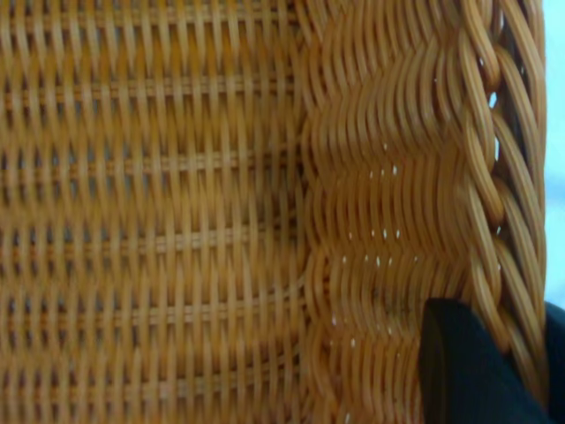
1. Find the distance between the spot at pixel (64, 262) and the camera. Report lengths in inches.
8.7
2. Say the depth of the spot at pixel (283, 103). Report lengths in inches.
8.7
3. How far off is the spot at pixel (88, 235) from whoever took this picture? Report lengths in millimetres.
221
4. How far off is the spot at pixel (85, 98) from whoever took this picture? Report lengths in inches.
8.7
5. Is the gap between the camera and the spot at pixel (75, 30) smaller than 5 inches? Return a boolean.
False
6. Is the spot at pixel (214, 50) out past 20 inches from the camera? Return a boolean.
False
